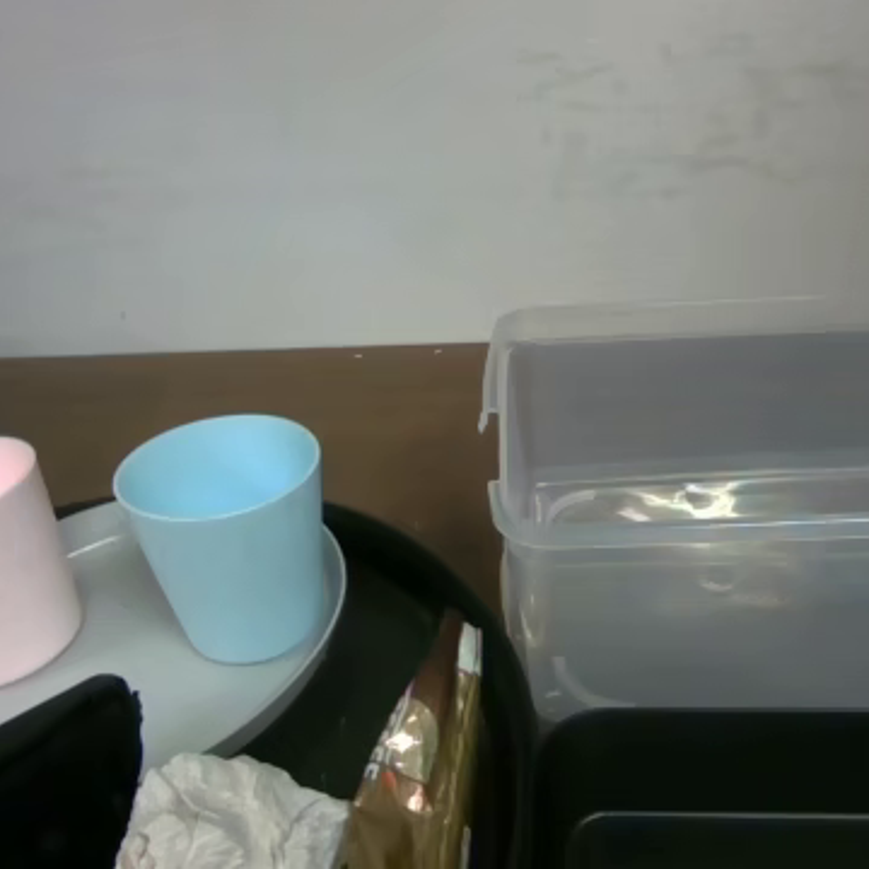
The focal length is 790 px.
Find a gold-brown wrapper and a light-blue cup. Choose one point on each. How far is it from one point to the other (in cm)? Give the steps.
Gold-brown wrapper: pixel (406, 821), depth ≈ 24.6 cm
Light-blue cup: pixel (203, 483), depth ≈ 33.0 cm
Gap in the image plane ≈ 14.0 cm
Depth gap = 33.0 - 24.6 = 8.4 cm
Total distance = √(gap in the image plane² + depth gap²) = √(14.0² + 8.4²) = 16.3 cm
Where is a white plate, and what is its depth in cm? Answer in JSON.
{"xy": [208, 701], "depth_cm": 31.3}
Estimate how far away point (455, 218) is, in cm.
58.3
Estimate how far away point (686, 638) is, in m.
0.272
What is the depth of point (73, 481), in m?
0.477
